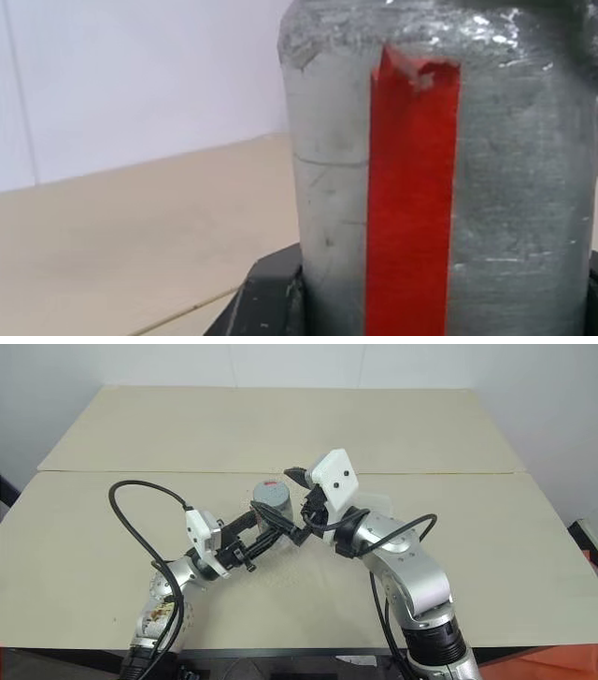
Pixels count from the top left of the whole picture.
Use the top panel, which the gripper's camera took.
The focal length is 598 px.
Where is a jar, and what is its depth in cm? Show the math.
Pixel: (442, 300)
Endpoints: (300, 224), (592, 210)
Apparent size = √((592 - 300)² + (224 - 210)²) = 292 px
Actual size ≈ 3.5 cm
Distance from the camera = focal length × actual size / apparent size = 598 × 3.5 / 292 = 7.2 cm
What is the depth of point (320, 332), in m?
0.08
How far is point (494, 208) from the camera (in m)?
0.06
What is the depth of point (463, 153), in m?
0.06
